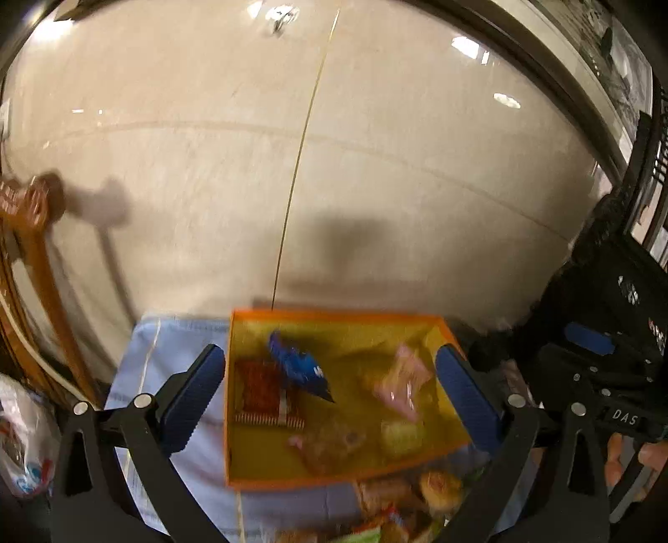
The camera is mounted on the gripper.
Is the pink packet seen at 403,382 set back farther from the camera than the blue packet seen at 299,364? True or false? true
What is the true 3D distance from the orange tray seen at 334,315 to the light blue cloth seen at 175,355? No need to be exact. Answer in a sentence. My estimate is 26 cm.
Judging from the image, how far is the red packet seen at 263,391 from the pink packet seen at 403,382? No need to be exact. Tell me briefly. About 20 cm apart.
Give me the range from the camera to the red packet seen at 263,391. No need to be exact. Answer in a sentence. I'd estimate 32 cm.
